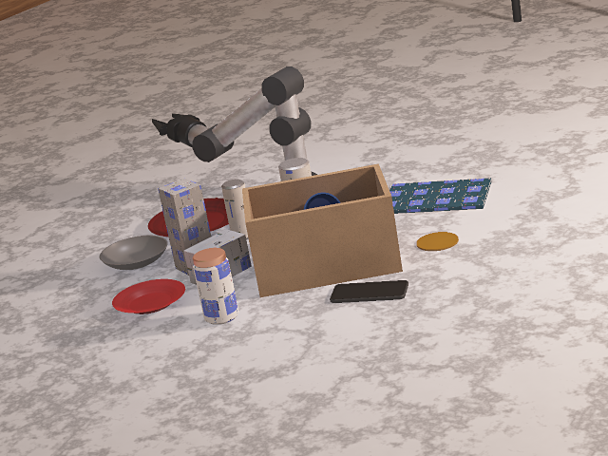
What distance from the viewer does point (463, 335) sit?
2411 mm

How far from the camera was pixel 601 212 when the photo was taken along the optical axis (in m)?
2.820

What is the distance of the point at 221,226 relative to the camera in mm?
3057

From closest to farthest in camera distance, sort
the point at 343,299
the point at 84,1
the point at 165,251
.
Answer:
the point at 343,299, the point at 165,251, the point at 84,1

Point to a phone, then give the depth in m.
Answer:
(369, 292), 2.627 m

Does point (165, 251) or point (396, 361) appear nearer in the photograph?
point (396, 361)

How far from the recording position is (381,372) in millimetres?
2334

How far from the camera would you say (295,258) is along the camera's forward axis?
2679mm

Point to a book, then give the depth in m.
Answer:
(440,196), 3.031 m

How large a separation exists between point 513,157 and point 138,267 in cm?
96.5

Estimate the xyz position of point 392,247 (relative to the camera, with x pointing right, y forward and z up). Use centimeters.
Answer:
(18.2, 268.7, -4.0)

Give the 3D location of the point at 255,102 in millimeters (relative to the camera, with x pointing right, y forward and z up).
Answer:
(-117, 3137, 301)

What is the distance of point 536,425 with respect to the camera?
209.7 cm

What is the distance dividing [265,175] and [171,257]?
1.625 feet

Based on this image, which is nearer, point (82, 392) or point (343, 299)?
point (82, 392)

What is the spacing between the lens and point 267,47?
15.053ft

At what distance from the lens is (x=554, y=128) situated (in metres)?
3.348

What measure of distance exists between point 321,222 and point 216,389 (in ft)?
1.487

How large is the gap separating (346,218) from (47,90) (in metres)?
2.164
